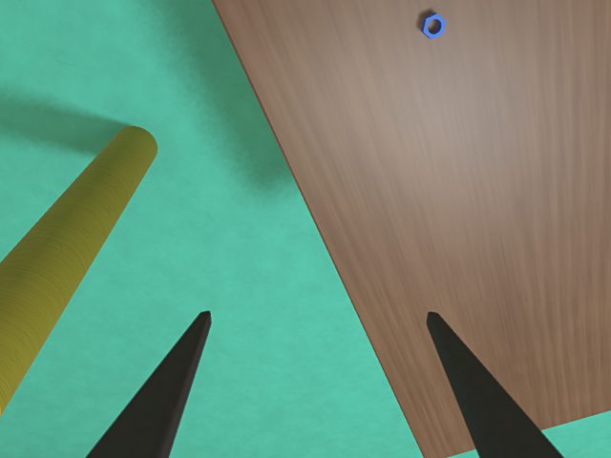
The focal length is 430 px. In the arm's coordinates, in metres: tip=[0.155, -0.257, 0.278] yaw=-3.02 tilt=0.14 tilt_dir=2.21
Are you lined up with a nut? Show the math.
Nut: at (439, 27)
Going straight down, the gripper lands at: (295, 132)
Gap right in the picture ~ 0.091 m
Gap up in the picture ~ 0.067 m
Picture right, in the arm's axes = (cos(yaw), sin(yaw)) = (cos(-3.02), sin(-3.02)) = (-0.993, -0.121)
Picture up, in the arm's axes = (-sin(yaw), cos(yaw)) = (0.121, -0.993)
Move = gap right * picture right + gap up * picture up = 0.091 * (-0.993, -0.121) + 0.067 * (0.121, -0.993) = (-0.082, -0.078) m
Target = tip + move = (0.155, -0.257) + (-0.082, -0.078) = (0.073, -0.335) m
Length of the move = sqrt((-0.082)**2 + (-0.078)**2) = 0.113 m
Lined up (within 0.02 m)? 0.113 >= 0.02, so no
